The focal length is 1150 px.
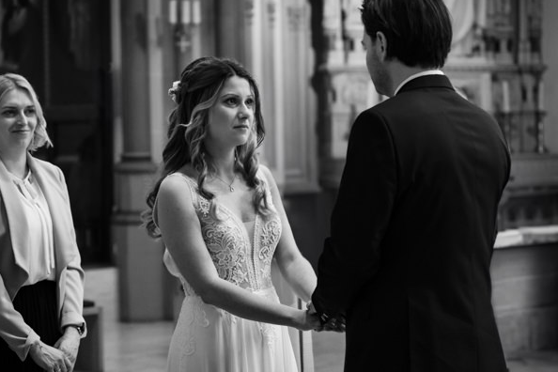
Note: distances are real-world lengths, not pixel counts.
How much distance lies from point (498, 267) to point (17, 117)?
17.1 ft

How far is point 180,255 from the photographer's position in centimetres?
323

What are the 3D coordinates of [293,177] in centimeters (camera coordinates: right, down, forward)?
(16, -10, 1255)

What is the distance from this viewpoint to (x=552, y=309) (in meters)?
8.69

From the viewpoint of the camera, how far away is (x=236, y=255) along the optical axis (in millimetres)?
3349

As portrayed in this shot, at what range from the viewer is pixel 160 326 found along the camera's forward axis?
10340 mm

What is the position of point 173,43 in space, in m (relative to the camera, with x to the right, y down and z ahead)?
(-0.98, -1.32, 10.71)

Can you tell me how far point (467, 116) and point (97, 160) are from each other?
9.14 meters

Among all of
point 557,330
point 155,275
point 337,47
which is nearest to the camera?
point 557,330

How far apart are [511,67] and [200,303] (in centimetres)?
1142

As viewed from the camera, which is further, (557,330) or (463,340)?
(557,330)

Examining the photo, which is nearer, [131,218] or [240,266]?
[240,266]

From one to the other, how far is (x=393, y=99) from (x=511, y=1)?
12160mm

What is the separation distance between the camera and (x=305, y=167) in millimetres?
12676

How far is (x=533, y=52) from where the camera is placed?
47.7ft

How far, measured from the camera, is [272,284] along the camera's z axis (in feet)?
11.6

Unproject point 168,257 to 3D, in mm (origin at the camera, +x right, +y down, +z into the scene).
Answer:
(-326, 212, 3415)

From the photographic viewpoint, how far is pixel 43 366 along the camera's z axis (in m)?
3.71

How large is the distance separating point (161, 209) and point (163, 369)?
195 inches

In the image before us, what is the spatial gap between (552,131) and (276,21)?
443 cm

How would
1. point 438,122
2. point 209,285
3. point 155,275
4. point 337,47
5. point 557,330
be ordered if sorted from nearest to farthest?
point 438,122 < point 209,285 < point 557,330 < point 155,275 < point 337,47

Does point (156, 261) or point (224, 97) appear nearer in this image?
point (224, 97)

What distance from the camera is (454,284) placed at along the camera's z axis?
8.70ft
